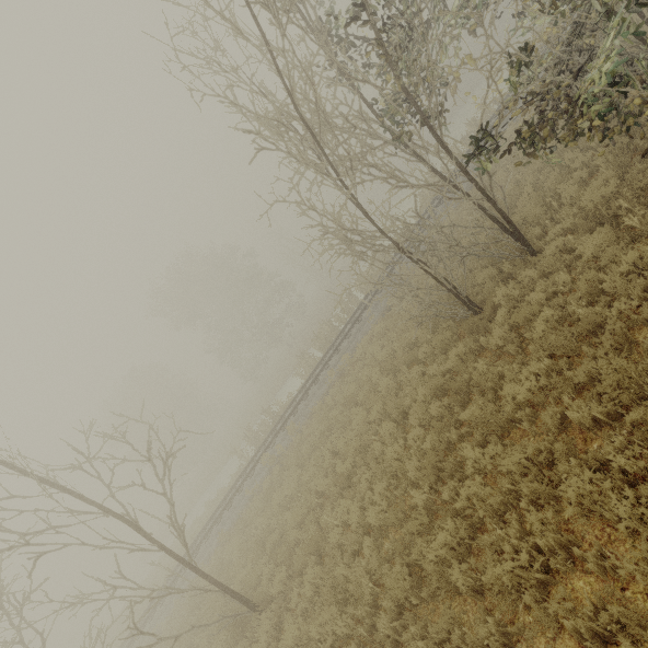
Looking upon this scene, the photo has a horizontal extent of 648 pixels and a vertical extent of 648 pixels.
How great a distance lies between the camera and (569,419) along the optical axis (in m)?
5.52

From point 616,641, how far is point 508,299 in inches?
249

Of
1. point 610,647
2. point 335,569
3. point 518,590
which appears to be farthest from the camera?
point 335,569

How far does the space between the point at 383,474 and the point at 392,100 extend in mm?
8646

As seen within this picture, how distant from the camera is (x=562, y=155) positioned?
34.4ft

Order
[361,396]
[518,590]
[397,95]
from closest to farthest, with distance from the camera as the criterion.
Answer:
[518,590]
[397,95]
[361,396]

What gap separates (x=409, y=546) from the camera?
6474mm

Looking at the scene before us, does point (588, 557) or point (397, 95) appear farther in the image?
point (397, 95)

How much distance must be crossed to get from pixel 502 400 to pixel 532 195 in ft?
23.0

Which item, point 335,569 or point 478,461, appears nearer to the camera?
point 478,461

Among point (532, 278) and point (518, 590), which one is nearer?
point (518, 590)

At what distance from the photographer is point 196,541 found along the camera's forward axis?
19.8 metres

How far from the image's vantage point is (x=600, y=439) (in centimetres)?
494

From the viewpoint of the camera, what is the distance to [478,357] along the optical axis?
27.2 feet

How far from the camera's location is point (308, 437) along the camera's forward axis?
53.0 feet

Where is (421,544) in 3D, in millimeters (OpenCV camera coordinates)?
(1572, 3563, 5671)

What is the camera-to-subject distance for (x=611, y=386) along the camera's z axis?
4814mm

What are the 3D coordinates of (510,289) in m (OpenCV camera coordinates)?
(4.40, -0.81, 8.39)

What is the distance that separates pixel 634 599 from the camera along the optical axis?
3.65m

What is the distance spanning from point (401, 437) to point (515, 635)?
4.68 meters

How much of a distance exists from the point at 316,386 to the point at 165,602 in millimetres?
13369

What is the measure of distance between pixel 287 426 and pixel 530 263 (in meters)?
12.5
